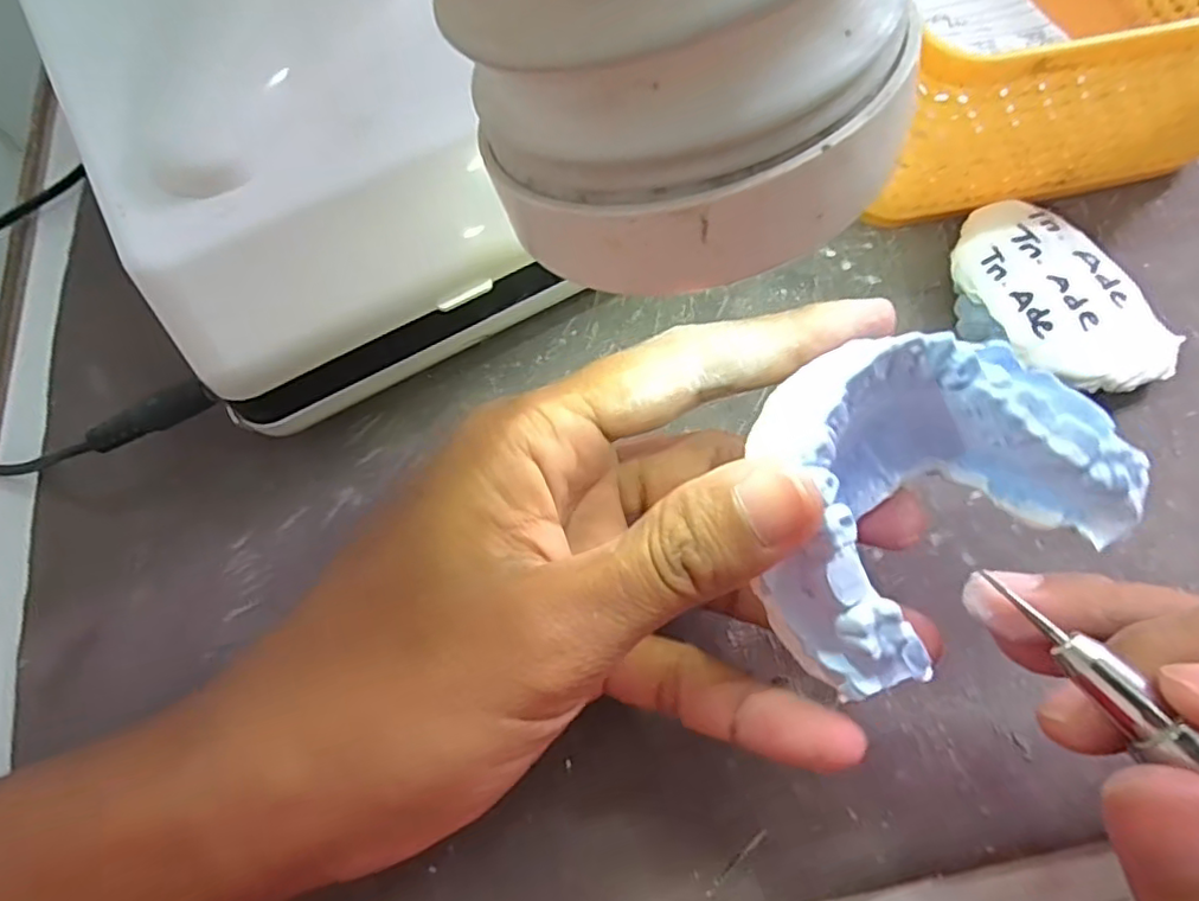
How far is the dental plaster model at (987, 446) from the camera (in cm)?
13.3
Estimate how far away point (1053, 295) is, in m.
0.20
